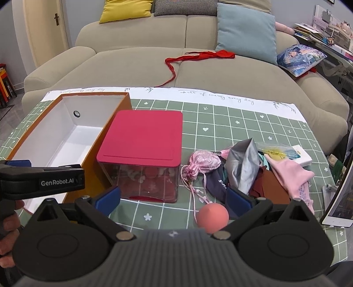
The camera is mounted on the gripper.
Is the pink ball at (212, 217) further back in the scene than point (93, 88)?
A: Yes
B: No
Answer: B
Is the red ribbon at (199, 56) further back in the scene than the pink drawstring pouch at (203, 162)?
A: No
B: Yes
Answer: B
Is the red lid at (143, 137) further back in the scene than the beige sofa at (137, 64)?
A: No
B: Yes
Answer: A
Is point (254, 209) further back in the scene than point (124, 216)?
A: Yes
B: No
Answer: B
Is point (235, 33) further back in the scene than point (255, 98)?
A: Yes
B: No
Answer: A
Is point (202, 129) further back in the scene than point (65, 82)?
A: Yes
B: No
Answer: B
